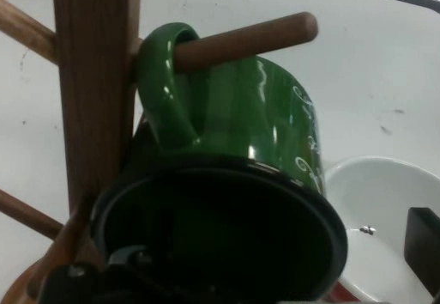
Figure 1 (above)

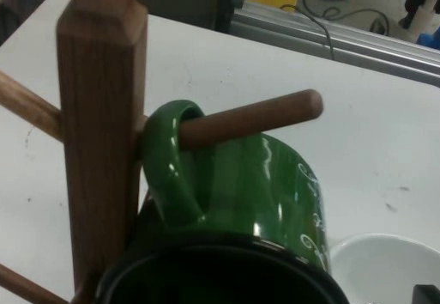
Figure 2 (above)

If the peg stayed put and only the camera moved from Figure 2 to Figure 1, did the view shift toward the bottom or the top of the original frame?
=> The bottom
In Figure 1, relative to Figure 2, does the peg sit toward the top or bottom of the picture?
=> Top
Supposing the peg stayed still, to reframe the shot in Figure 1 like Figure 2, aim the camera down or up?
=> Up
